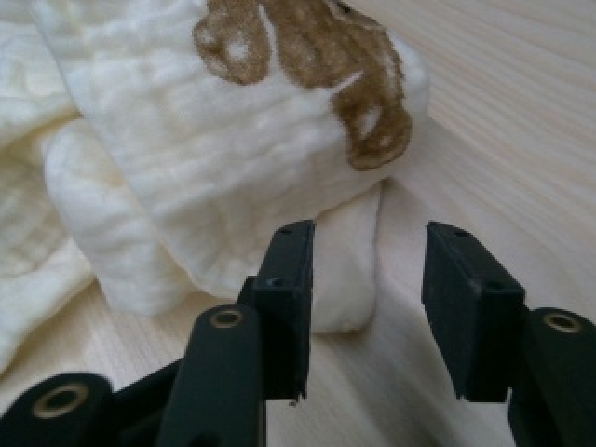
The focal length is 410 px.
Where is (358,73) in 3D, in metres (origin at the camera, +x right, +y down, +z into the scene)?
(0.016, -0.040, 0.108)

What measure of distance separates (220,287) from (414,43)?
0.500ft

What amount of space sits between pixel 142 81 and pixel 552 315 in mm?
97

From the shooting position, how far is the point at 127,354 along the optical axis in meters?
0.126

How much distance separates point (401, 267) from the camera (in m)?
0.127

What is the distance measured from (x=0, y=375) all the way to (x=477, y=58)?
214mm

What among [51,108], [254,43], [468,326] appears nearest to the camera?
[468,326]

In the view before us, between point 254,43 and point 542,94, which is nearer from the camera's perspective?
point 254,43

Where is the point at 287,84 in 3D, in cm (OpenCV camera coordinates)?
(-0.2, -3.6, 10.4)

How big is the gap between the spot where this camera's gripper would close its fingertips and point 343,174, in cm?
2.4

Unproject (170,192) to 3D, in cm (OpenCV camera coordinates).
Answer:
(-3.0, -0.7, 9.9)

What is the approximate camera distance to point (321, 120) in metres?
0.107

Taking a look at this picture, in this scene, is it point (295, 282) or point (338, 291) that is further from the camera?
point (338, 291)

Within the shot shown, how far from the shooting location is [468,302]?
6.7cm

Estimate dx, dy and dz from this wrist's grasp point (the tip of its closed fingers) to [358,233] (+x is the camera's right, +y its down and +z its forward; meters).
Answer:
(0.003, -0.003, 0.021)

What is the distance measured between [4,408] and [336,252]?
0.107 meters

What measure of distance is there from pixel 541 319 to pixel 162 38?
98 mm

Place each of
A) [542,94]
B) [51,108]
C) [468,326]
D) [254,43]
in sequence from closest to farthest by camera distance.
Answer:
[468,326]
[254,43]
[51,108]
[542,94]

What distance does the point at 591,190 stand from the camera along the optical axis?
131 millimetres

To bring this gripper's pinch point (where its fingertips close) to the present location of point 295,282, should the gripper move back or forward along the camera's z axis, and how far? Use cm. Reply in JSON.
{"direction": "back", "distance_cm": 4.3}

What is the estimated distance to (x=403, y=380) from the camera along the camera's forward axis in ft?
0.355

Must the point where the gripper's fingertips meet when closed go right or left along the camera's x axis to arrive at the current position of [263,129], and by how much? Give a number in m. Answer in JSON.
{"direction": "left", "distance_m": 0.026}

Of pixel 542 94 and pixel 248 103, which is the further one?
pixel 542 94

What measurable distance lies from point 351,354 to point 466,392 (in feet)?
0.160

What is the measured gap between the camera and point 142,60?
0.319 feet

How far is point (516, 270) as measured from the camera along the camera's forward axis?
12.0cm

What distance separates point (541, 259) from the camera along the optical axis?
120 mm
